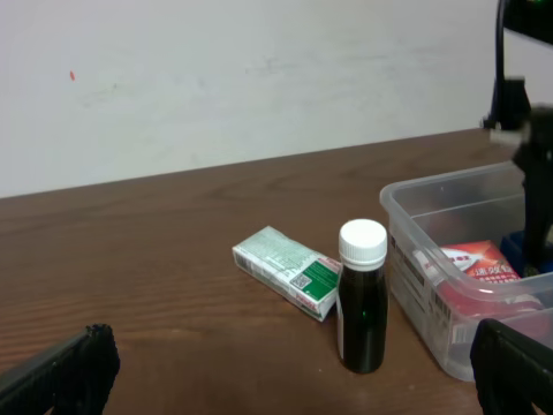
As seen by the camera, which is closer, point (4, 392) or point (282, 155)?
point (4, 392)

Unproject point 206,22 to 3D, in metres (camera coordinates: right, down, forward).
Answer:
(-0.096, -0.255, 0.516)

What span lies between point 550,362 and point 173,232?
17.05 inches

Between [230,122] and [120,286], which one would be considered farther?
[230,122]

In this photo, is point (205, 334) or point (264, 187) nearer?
point (205, 334)

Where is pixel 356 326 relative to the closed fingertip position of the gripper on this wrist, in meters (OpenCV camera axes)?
(0.052, 0.046, 0.152)

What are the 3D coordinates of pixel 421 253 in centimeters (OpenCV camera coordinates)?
(9.4, 3.0, 24.0)

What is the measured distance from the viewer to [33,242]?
1.571 ft

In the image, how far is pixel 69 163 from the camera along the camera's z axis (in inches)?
23.29

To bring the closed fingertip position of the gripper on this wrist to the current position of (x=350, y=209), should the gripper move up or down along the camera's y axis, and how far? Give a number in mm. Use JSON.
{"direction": "up", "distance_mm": 32}

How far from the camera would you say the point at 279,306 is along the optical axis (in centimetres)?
33.7

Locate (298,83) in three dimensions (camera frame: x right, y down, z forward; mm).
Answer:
(34, -189, 570)

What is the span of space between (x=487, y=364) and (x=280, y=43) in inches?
20.91

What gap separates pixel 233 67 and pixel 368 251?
1.365ft

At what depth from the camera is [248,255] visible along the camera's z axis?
0.36 m

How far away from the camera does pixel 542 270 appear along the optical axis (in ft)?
0.93

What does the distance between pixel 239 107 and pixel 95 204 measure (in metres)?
0.26

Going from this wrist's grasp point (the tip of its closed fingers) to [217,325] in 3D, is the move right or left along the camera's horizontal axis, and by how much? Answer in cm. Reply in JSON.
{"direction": "left", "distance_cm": 5.3}

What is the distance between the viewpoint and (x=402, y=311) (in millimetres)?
314

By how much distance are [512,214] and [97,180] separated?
58.0cm

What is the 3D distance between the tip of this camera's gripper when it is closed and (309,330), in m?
0.23

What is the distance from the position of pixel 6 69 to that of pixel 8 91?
0.098ft

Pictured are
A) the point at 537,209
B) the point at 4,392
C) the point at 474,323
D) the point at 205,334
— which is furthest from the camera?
the point at 205,334

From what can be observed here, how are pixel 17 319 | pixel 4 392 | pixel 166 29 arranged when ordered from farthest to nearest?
pixel 166 29 > pixel 17 319 > pixel 4 392

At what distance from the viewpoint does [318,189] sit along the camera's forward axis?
51.6 centimetres

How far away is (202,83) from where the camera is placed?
21.84 inches

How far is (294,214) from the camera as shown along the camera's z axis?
46.7 centimetres
